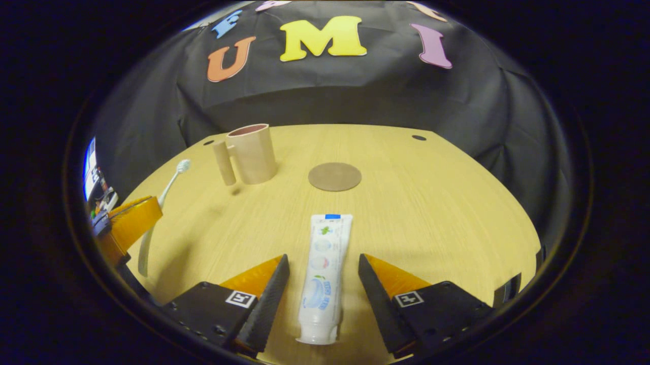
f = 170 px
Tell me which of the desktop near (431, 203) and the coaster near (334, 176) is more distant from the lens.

The coaster.

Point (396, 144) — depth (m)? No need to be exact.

0.43 meters.

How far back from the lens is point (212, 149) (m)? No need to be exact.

0.48 meters.

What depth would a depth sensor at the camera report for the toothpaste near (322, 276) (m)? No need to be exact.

0.13 meters.

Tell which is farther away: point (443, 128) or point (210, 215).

Point (443, 128).

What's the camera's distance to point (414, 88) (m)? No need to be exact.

0.46 meters.

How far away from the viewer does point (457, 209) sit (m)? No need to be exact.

0.20 meters.

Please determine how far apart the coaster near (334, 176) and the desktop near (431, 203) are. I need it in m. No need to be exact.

0.17 meters.

